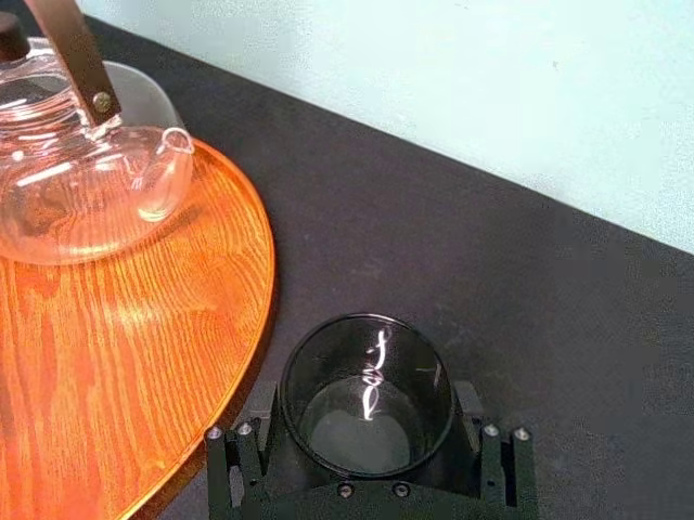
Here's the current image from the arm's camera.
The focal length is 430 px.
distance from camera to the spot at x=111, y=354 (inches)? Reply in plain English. The z-distance from the camera to the spot at x=111, y=354 is 9.0 inches.
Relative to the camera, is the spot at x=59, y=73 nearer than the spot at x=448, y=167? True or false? true
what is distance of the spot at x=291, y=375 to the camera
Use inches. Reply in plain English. Measured from the camera, the spot at x=291, y=375 is 6.9 inches away.
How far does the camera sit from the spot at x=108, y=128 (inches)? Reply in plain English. Along the camera's viewing axis, the spot at x=108, y=128 is 8.9 inches out.
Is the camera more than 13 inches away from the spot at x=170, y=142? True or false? false
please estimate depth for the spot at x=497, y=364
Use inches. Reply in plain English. Seen from the camera, the spot at x=497, y=364 lies at a depth of 9.2 inches.
